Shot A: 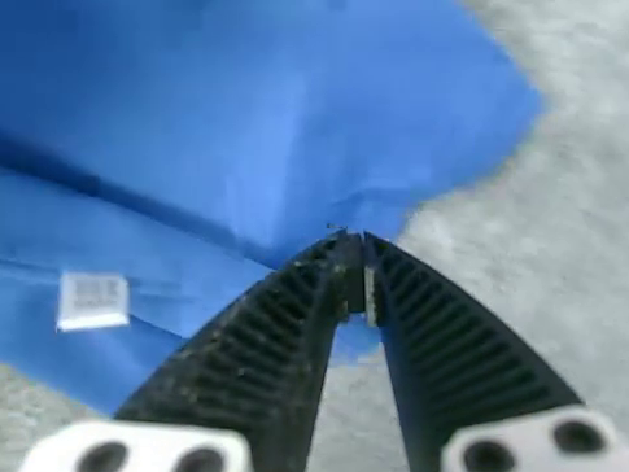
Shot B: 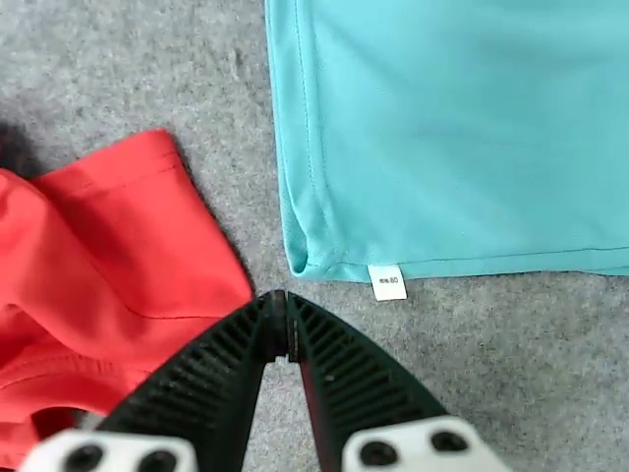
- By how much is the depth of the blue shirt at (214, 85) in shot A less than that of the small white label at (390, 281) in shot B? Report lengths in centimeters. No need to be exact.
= 4
